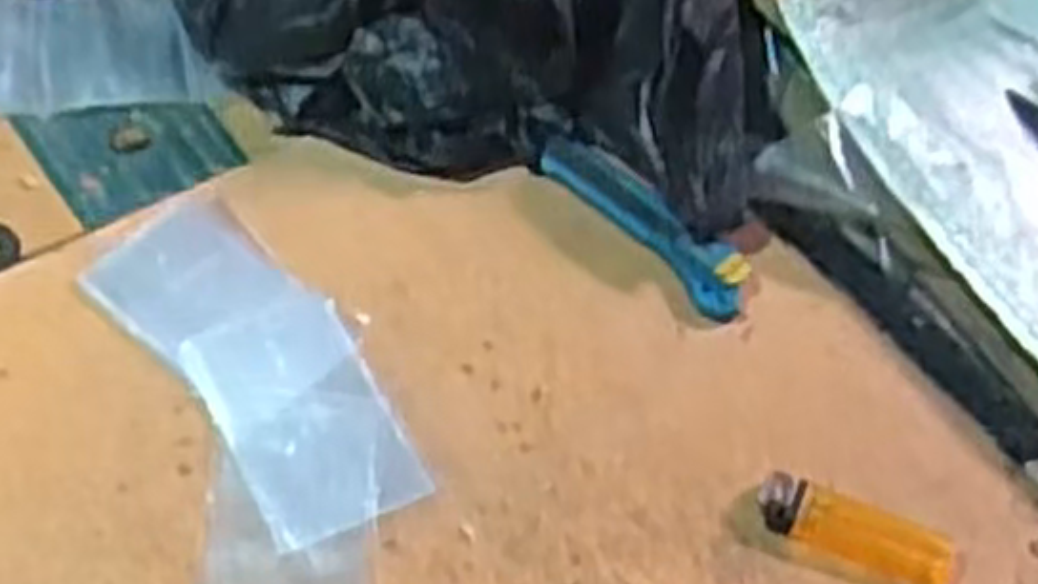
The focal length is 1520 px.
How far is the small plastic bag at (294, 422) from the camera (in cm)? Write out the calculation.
Edge pixels: (244, 314), (365, 532)
True size ≈ 10.3 cm
Size in pixels = √((365 - 244)² + (532 - 314)²) = 249 px
Distance from the camera = focal length · true size / size in pixels = 1520 · 10.3 / 249 = 62.9 cm
